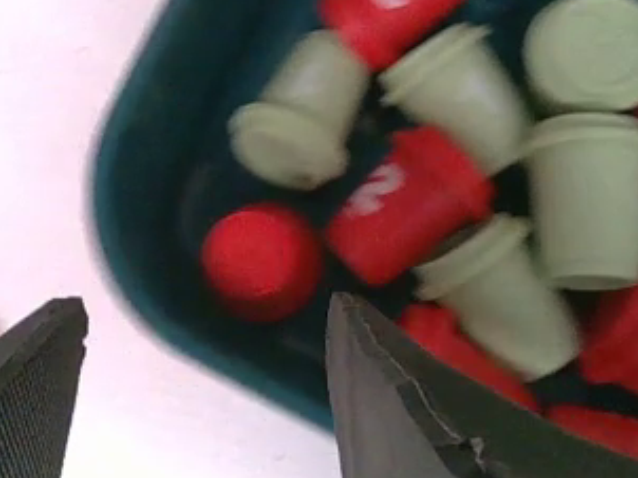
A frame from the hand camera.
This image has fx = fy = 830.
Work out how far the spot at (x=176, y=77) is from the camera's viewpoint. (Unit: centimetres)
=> 23.1
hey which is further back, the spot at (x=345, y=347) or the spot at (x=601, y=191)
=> spot at (x=601, y=191)
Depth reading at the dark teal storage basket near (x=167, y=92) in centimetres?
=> 22.9
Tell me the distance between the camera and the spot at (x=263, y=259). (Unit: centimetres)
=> 22.8
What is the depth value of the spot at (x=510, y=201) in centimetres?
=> 25.7
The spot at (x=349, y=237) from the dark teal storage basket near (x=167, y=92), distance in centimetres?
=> 6.7
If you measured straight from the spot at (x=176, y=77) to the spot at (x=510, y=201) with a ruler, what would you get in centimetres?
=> 10.6
